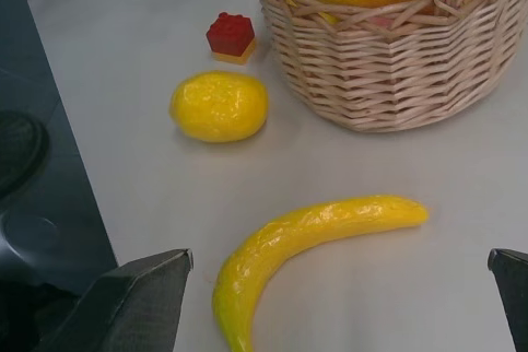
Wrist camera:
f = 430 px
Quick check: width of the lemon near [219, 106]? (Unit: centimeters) About 7.0 cm.
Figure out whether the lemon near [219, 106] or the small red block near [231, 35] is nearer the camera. The lemon.
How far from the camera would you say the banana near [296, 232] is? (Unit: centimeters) About 26.5 cm.
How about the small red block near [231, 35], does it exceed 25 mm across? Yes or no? Yes.
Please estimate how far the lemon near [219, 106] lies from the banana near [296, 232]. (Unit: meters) About 0.115 m.
